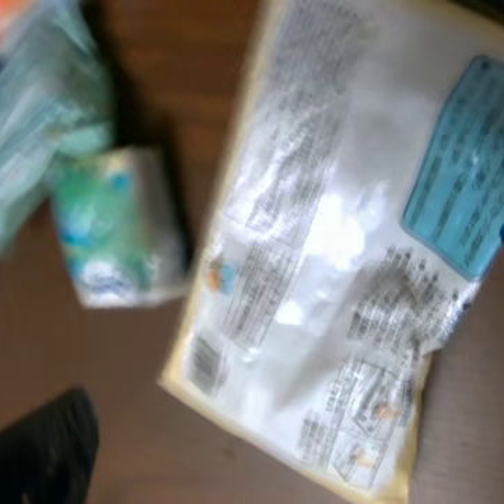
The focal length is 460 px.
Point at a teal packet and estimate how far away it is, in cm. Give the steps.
Position in the image: (111, 198)
Edge pixels: (101, 155), (138, 306)
Apparent size = sqrt((138 - 101)**2 + (306 - 155)**2) = 155 px
Physical size ~ 7.2 cm
Distance from the camera = focal length * physical size / apparent size = 460 * 7.2 / 155 = 21.4 cm
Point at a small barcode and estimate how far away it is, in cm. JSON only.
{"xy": [205, 366], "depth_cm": 20.0}
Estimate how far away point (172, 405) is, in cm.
26.0
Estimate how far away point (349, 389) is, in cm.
17.0
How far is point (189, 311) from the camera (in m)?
0.203
